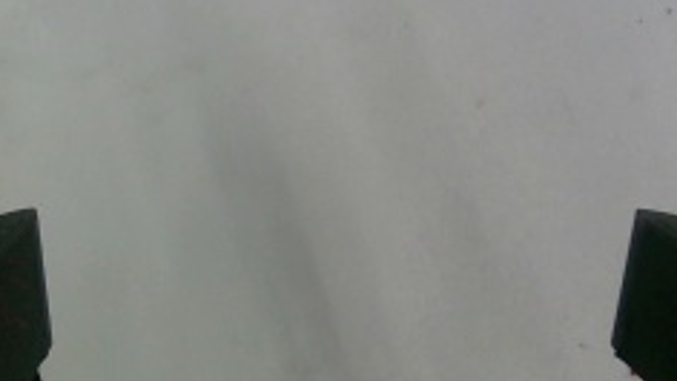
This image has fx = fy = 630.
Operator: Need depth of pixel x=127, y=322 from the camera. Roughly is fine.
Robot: Pixel x=127, y=322 appears at a camera distance of 17 cm.
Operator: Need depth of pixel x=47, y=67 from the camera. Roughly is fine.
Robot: Pixel x=47, y=67 appears at a camera distance of 17 cm.
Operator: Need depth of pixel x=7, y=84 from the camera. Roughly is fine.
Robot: Pixel x=7, y=84 appears at a camera distance of 17 cm.
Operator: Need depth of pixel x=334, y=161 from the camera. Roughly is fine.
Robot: Pixel x=334, y=161 appears at a camera distance of 16 cm.
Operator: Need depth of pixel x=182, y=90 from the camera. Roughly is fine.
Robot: Pixel x=182, y=90 appears at a camera distance of 17 cm.
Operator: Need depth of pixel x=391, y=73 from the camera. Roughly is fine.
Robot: Pixel x=391, y=73 appears at a camera distance of 16 cm.
